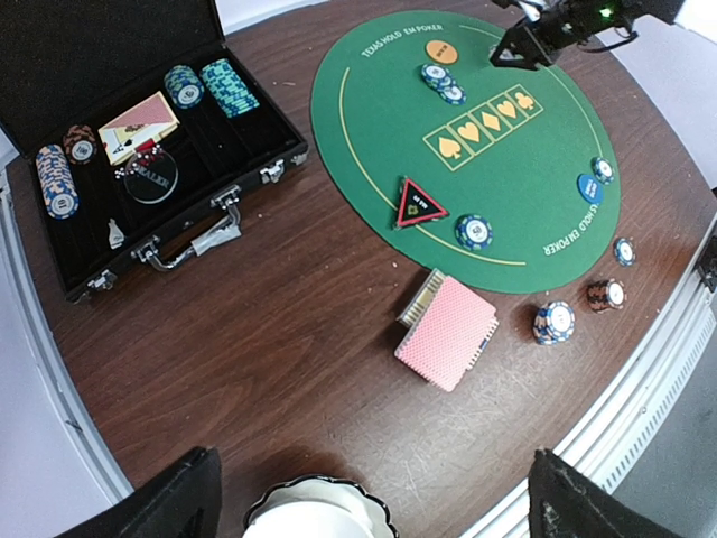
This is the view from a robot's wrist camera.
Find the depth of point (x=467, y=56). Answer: 501mm
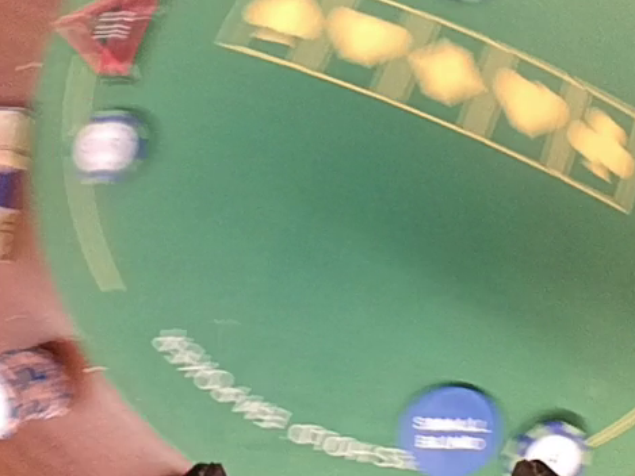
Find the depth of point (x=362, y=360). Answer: 212mm
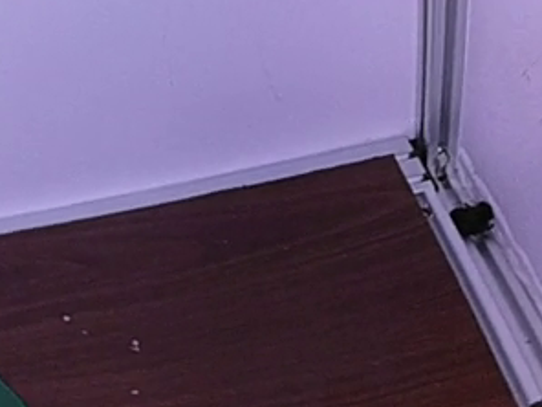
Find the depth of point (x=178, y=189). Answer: 509mm
